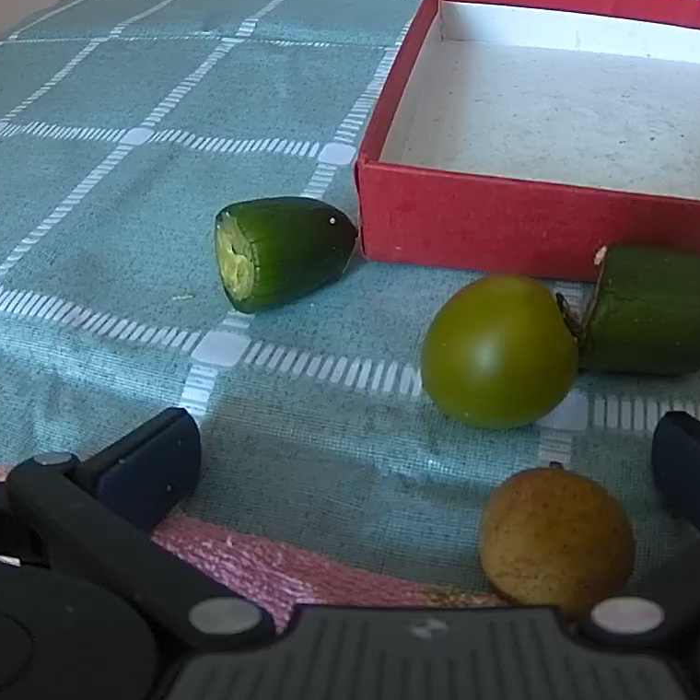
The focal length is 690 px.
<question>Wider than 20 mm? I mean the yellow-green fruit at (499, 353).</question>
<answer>Yes.</answer>
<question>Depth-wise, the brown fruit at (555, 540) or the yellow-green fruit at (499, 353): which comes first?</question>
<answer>The brown fruit.</answer>
